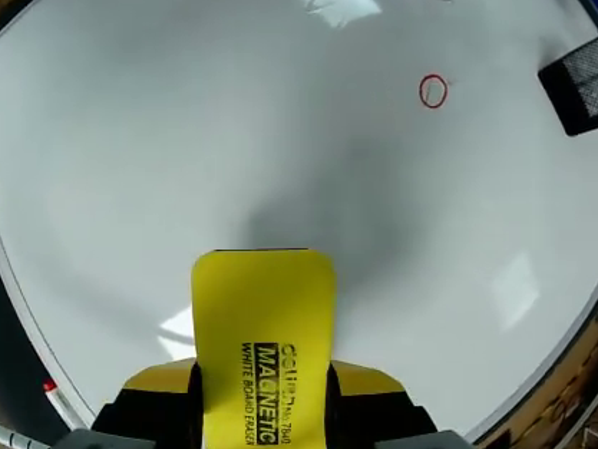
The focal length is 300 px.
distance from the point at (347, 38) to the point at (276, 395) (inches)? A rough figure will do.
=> 8
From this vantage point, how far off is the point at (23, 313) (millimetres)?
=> 150
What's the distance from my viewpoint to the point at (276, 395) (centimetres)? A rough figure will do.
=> 9
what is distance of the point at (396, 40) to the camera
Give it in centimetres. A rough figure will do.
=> 18
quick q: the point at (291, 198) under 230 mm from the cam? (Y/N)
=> Y
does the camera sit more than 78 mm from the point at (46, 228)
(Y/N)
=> Y
